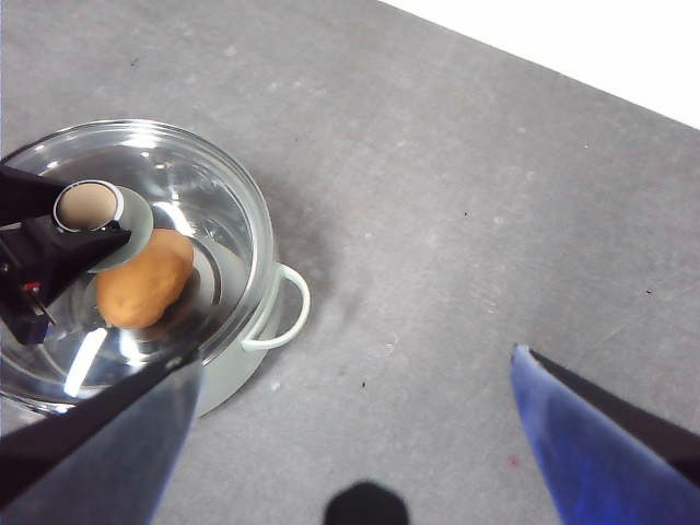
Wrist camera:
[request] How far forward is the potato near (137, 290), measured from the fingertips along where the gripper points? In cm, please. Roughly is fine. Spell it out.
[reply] Twenty-five centimetres.
